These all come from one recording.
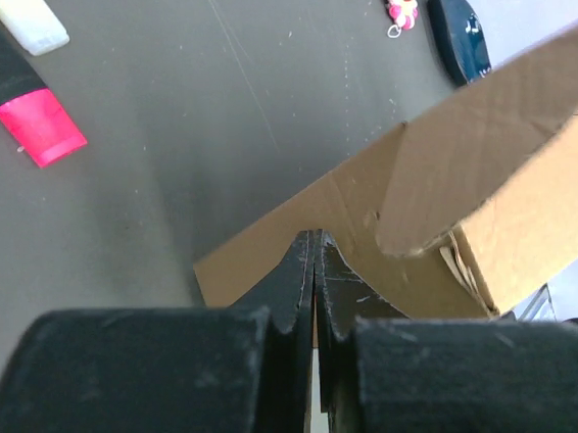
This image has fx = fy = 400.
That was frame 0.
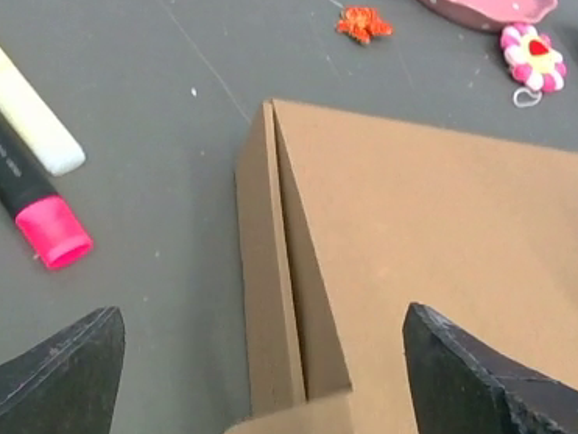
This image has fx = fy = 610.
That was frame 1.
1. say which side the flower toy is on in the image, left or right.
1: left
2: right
2
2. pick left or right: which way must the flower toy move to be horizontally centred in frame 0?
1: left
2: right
1
